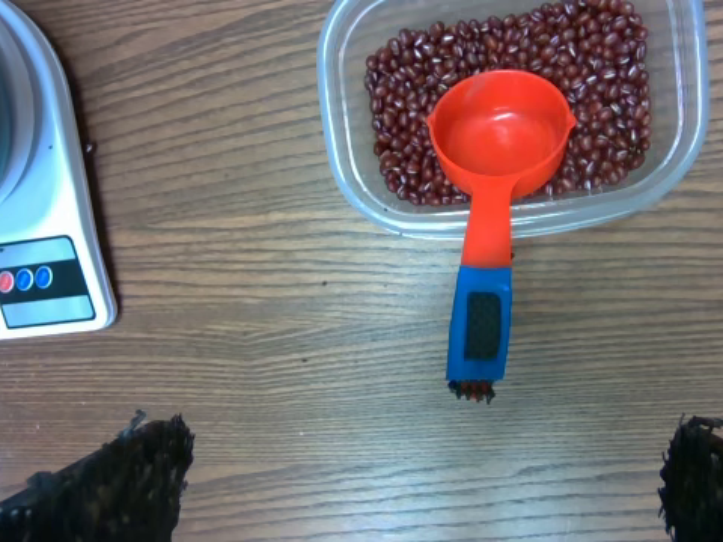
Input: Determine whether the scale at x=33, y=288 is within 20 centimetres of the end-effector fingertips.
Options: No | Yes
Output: No
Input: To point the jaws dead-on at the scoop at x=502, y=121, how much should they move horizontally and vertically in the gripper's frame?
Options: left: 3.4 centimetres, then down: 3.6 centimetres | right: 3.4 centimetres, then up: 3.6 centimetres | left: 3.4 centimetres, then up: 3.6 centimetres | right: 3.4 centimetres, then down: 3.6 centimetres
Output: right: 3.4 centimetres, then up: 3.6 centimetres
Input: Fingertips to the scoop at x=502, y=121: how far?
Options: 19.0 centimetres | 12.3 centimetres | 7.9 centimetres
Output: 19.0 centimetres
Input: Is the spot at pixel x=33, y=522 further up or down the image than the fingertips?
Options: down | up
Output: down
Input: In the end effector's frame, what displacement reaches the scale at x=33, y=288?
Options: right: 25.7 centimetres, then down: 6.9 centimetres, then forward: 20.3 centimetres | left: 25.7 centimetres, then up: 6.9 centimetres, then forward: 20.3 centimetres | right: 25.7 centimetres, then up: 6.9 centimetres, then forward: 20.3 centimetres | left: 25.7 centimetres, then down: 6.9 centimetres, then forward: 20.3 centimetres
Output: left: 25.7 centimetres, then down: 6.9 centimetres, then forward: 20.3 centimetres
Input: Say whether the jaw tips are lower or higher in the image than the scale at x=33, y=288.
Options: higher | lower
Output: lower
